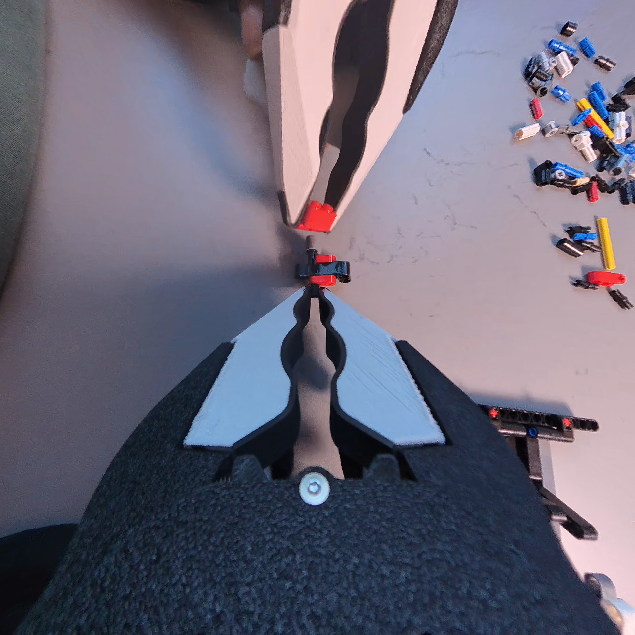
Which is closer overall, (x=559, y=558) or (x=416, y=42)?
(x=559, y=558)

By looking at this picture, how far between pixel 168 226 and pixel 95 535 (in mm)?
148

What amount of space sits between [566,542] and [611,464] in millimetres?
60

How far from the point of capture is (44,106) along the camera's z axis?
0.502 ft

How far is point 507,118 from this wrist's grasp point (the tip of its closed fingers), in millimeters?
206

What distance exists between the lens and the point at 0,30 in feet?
0.431

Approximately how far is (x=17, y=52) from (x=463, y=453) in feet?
0.867

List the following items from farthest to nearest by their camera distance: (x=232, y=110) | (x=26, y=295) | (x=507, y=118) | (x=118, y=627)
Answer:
(x=507, y=118)
(x=232, y=110)
(x=26, y=295)
(x=118, y=627)

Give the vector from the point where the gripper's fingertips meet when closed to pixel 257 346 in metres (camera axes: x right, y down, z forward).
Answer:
(-0.021, 0.025, -0.059)

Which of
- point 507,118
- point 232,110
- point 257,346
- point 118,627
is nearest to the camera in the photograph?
point 118,627

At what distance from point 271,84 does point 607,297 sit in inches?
10.12

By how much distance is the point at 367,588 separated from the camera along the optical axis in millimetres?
40

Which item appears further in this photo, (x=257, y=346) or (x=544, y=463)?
(x=544, y=463)

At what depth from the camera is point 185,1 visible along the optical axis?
0.176 m

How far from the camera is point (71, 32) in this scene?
0.162m

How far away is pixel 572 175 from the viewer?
20.2 centimetres

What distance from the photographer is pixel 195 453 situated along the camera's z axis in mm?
61

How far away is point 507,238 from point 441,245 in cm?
5.2

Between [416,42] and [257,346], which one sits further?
[416,42]

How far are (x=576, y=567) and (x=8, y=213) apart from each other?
37.5 centimetres

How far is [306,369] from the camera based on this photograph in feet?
0.509

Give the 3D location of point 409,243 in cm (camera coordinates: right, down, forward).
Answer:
(6.1, -4.9, 17.7)

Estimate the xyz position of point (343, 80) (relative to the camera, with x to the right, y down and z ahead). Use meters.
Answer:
(0.013, -0.117, 0.132)

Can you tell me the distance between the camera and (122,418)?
0.138 metres

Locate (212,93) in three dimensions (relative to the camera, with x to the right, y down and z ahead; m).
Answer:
(-0.067, -0.143, 0.170)

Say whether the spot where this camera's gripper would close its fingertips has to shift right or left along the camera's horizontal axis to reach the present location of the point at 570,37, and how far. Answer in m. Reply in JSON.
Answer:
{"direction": "right", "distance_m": 0.215}

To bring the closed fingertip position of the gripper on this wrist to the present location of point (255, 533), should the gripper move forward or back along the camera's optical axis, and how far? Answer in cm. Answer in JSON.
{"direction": "back", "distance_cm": 10.7}
